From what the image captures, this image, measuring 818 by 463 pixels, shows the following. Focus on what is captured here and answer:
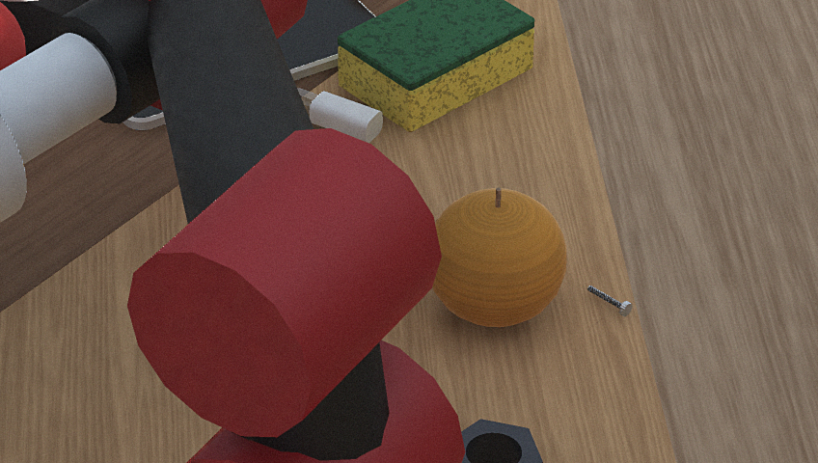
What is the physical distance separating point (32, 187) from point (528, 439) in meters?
0.32

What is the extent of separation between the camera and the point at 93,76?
121.3 cm

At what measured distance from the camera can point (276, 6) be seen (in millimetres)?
1266

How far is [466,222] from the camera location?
4.051 ft

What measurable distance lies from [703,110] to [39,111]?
135.7 centimetres

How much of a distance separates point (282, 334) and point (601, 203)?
51.7 cm

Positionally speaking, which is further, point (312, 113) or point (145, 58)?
point (312, 113)

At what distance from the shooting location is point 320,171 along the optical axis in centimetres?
88.2

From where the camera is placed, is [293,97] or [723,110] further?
[723,110]

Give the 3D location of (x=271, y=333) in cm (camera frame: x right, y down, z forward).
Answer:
(-4.4, 3.2, 84.8)

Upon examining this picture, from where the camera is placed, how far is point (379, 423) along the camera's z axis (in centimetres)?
91.3

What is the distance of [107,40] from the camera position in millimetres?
1214

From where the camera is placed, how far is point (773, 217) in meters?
2.35

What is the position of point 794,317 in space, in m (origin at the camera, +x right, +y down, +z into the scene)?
(0.325, 0.073, 2.244)

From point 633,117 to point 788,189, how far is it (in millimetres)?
171

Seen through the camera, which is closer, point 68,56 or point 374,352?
point 374,352

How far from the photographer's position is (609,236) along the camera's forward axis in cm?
132.0
